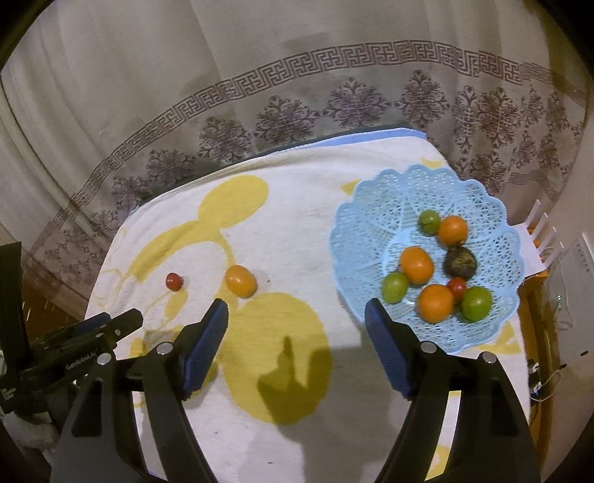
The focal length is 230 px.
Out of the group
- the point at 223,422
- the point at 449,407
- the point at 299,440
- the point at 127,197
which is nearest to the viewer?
the point at 449,407

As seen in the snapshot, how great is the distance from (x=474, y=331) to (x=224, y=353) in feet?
0.895

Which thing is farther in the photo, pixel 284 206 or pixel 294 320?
pixel 284 206

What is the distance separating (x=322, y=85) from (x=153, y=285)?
49.5 centimetres

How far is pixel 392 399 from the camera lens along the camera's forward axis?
0.535 ft

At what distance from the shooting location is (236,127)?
0.455 metres

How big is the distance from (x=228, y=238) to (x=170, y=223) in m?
0.172

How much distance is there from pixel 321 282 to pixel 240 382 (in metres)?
0.153

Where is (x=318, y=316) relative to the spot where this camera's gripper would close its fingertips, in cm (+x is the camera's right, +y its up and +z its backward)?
(2.5, -4.3, -11.2)

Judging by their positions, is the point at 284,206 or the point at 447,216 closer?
the point at 447,216

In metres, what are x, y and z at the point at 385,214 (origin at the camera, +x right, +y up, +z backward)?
(0.111, 0.036, -0.263)

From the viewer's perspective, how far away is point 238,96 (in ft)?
1.236

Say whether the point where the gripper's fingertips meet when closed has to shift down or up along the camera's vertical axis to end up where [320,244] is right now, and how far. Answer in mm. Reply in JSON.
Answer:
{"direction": "up", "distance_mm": 35}

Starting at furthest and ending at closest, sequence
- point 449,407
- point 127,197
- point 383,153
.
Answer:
1. point 127,197
2. point 383,153
3. point 449,407

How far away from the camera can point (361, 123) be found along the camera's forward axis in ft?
1.438

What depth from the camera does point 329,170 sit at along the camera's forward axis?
1.177 ft

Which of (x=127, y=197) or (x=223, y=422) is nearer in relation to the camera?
(x=223, y=422)

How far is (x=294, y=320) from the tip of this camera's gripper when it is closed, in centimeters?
12.9

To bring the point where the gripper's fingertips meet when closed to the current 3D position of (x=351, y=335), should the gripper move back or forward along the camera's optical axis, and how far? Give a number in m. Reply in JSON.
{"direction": "forward", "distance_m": 0.087}

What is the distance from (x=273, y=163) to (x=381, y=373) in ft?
1.272

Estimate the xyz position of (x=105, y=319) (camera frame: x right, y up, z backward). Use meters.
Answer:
(-0.214, -0.086, -0.181)

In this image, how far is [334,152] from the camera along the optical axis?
0.369m

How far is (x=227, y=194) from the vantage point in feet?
1.387

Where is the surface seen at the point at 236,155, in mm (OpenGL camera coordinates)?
(-144, 216, -522)

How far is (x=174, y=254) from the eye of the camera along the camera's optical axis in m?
0.374

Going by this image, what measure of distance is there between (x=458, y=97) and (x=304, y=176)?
1.103 feet

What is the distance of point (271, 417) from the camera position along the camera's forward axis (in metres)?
0.190
